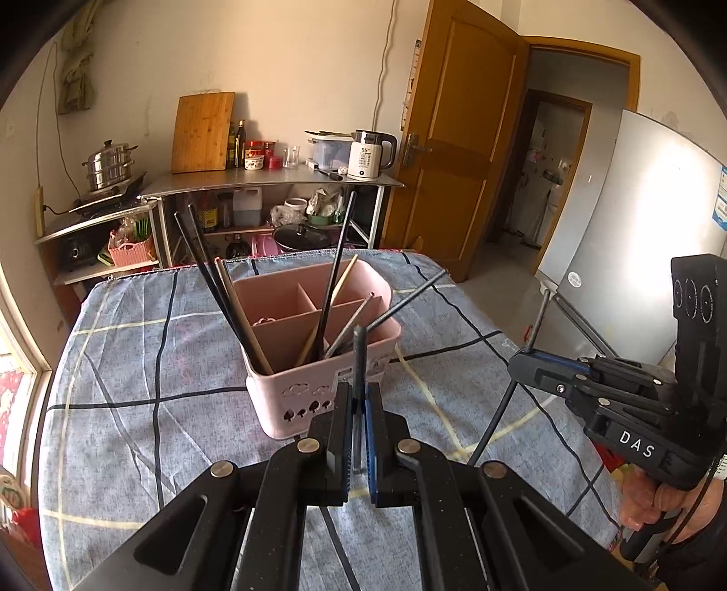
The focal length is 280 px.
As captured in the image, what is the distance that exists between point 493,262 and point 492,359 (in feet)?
8.148

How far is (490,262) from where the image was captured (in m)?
2.522

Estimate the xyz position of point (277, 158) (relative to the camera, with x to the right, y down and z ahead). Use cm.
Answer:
(-43.0, -83.5, 124.2)

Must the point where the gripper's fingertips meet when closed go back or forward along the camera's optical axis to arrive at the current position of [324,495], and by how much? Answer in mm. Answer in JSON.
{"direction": "back", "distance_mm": 63}

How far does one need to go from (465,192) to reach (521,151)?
5.922 feet

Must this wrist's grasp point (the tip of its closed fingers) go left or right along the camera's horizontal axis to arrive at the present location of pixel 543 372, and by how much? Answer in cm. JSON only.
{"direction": "right", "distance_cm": 10.7}

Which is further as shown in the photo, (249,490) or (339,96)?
(339,96)

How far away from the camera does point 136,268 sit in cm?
94.6

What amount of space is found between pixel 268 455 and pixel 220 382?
0.372 feet

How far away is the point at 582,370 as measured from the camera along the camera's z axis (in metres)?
0.126

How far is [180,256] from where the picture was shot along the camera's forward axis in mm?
1200

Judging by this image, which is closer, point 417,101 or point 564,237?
point 417,101

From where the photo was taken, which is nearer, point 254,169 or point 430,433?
point 430,433

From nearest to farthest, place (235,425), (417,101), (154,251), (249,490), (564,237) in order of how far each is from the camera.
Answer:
(249,490), (235,425), (154,251), (417,101), (564,237)

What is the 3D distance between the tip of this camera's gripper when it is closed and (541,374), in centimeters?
10.7

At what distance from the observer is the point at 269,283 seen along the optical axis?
262mm

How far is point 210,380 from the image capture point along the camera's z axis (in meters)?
0.306

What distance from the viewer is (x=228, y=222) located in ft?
4.399

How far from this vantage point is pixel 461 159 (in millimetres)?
1349

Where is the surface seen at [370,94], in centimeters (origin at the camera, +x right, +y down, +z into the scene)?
(6.2, -130.3, 123.9)

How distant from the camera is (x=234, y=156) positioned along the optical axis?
117.6 cm

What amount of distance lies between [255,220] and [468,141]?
1289 mm

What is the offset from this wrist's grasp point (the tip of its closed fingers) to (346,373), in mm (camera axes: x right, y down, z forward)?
(-13, 17, 129)

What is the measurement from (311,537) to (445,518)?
22.0 cm

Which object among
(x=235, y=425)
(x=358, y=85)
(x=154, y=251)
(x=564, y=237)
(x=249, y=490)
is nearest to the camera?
(x=249, y=490)

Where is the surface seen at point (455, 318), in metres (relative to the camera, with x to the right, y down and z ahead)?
(0.171, 0.000, 0.483)

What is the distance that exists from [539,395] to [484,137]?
1580mm
